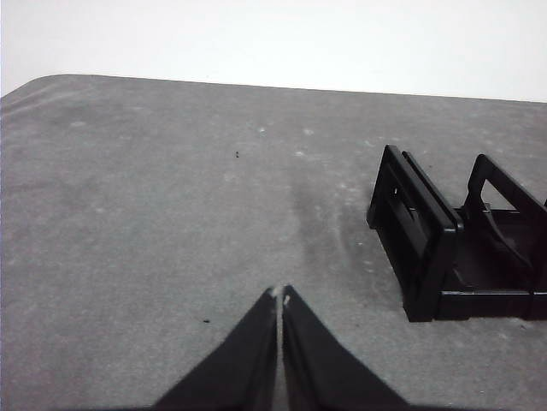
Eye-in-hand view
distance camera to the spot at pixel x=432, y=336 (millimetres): 262
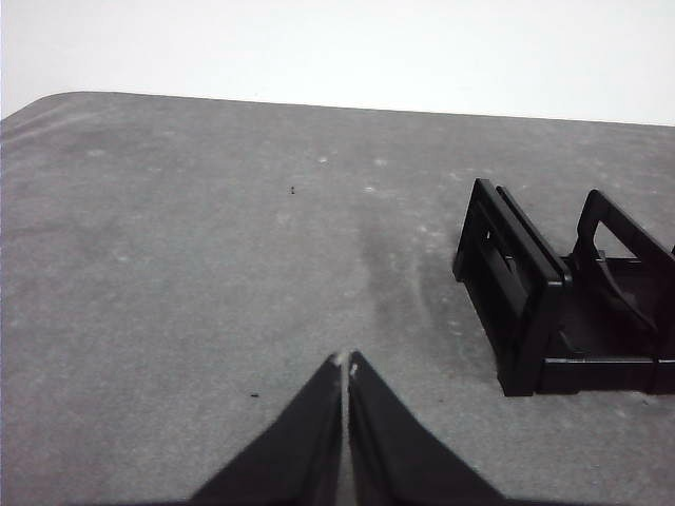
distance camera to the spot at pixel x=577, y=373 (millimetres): 269
